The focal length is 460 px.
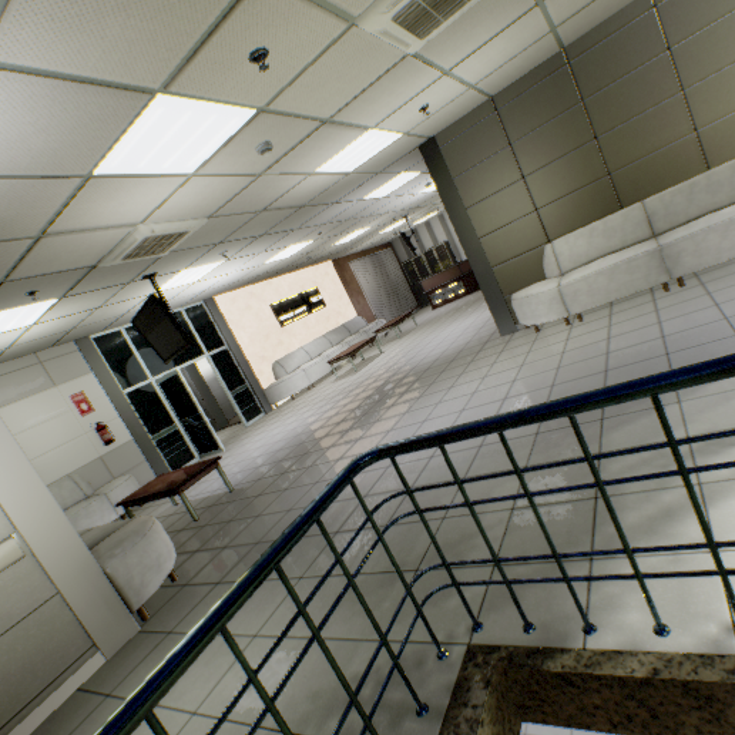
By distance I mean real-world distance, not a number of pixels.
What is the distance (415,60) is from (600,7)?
8.69 feet

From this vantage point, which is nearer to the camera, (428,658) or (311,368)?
(428,658)

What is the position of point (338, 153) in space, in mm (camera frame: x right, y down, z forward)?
(-356, -2648, 5703)

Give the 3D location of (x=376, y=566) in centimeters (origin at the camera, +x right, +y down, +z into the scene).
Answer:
(6, 130, 294)

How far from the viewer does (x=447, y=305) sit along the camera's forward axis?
16562 mm

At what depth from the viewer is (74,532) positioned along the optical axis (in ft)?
11.7

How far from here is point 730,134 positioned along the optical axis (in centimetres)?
543

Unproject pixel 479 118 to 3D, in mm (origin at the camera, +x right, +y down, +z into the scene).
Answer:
(1622, -3586, 6622)

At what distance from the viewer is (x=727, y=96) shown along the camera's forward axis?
17.5 feet

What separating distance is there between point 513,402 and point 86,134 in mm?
4055

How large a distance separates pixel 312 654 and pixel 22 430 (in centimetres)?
772

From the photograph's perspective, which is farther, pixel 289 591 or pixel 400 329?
pixel 400 329

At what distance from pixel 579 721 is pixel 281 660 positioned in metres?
1.54

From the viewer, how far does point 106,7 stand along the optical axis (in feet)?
7.13

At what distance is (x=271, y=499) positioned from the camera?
524cm

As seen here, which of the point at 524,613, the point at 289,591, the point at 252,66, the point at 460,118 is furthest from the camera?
the point at 460,118

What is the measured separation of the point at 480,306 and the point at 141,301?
8.08m

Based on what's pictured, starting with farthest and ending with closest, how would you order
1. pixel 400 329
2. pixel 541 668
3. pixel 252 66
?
pixel 400 329 > pixel 252 66 > pixel 541 668

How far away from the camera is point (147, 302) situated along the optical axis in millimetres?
6509

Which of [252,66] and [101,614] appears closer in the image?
[252,66]

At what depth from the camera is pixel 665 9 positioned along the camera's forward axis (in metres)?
5.32

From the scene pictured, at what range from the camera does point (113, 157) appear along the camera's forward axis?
341 centimetres

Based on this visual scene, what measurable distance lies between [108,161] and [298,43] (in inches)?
63.6
